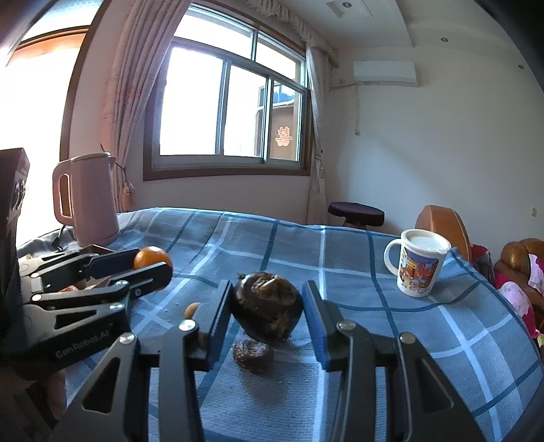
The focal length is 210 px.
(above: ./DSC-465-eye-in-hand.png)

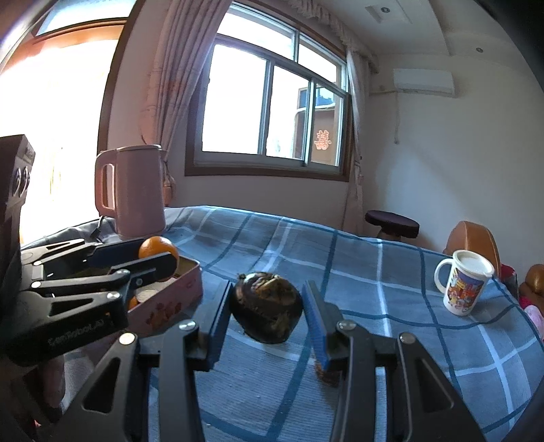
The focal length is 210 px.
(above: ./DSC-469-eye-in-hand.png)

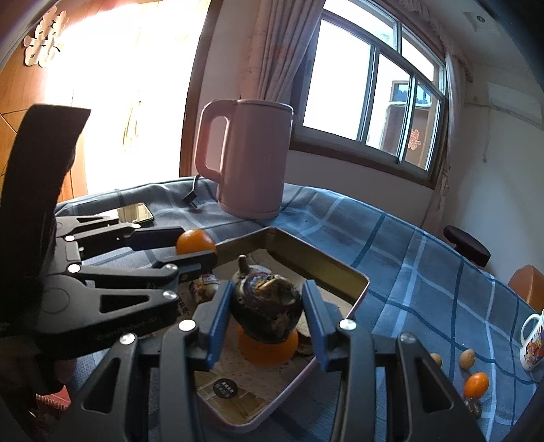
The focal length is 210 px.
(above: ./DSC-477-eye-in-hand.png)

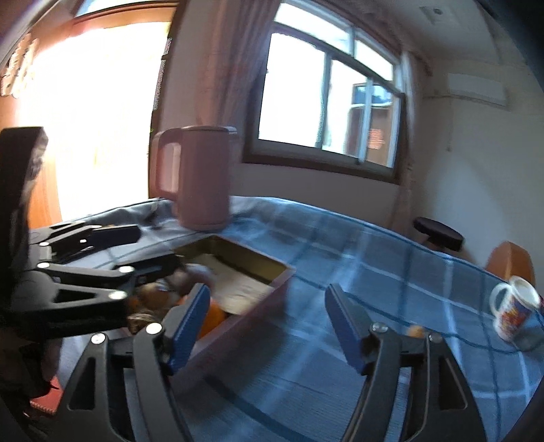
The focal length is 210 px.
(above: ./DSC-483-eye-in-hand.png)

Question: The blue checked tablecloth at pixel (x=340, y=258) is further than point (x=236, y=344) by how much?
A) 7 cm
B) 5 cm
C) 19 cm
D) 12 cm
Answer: C) 19 cm

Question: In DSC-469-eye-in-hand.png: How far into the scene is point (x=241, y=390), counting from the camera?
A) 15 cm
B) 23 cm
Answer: A) 15 cm

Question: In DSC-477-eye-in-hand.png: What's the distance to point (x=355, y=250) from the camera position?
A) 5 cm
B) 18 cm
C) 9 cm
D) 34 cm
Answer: D) 34 cm

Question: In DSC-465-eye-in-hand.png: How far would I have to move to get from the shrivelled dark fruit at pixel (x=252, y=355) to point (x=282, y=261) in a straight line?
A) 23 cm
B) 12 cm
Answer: A) 23 cm

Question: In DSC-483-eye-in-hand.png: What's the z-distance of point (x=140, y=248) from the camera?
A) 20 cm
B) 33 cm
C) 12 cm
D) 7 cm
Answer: B) 33 cm

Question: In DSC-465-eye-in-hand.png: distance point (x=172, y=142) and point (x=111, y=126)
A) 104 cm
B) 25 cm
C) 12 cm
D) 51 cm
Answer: D) 51 cm

